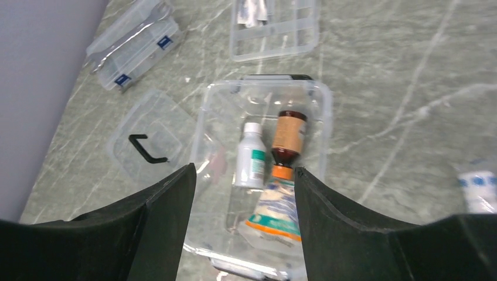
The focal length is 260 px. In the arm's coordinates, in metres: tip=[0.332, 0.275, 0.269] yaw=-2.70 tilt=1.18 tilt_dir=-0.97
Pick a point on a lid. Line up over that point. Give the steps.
Lid: at (159, 116)
Where the gripper would land: (309, 197)
Error right in the picture ≈ -0.287 m
Error up in the picture ≈ 0.161 m
Picture right, in the arm's axes = (cos(yaw), sin(yaw)) = (cos(-2.70), sin(-2.70)) = (-0.904, -0.427)
Picture up, in the arm's axes = (-sin(yaw), cos(yaw)) = (0.427, -0.904)
Move = error right × picture right + error up × picture up = -0.287 × (-0.904, -0.427) + 0.161 × (0.427, -0.904) = (0.328, -0.023) m
Target = tip + move = (0.332, 0.275) + (0.328, -0.023) = (0.660, 0.252) m
Length of the move = √(0.328² + (-0.023)²) = 0.329 m
Lined up before moving (within 0.02 m)? 0.329 ≥ 0.02, so no
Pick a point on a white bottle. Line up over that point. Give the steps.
White bottle: at (251, 158)
Where the gripper would land: (309, 197)
Error right in the picture ≈ -0.076 m
Error up in the picture ≈ 0.055 m
Picture right, in the arm's axes = (cos(yaw), sin(yaw)) = (cos(-2.70), sin(-2.70)) = (-0.904, -0.427)
Picture up, in the arm's axes = (-sin(yaw), cos(yaw)) = (0.427, -0.904)
Move = error right × picture right + error up × picture up = -0.076 × (-0.904, -0.427) + 0.055 × (0.427, -0.904) = (0.092, -0.017) m
Target = tip + move = (0.332, 0.275) + (0.092, -0.017) = (0.424, 0.258) m
Length of the move = √(0.092² + (-0.017)²) = 0.094 m
Lined up before moving (within 0.02 m)? 0.094 ≥ 0.02, so no
